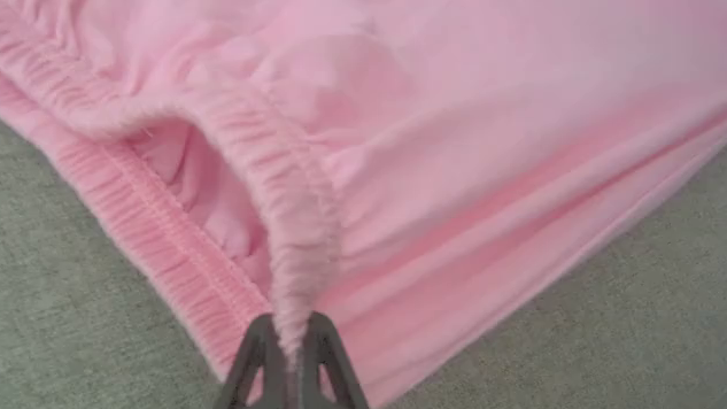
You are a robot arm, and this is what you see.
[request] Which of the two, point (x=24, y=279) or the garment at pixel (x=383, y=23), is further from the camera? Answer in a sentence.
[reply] Of point (x=24, y=279) and the garment at pixel (x=383, y=23), the camera is farther from the garment at pixel (x=383, y=23).
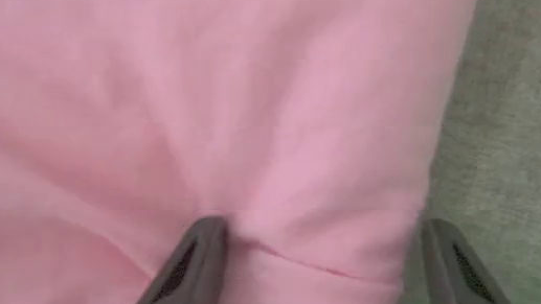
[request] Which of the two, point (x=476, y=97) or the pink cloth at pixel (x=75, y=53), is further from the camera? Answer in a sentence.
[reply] Of point (x=476, y=97) and the pink cloth at pixel (x=75, y=53), the camera is farther from the pink cloth at pixel (x=75, y=53).
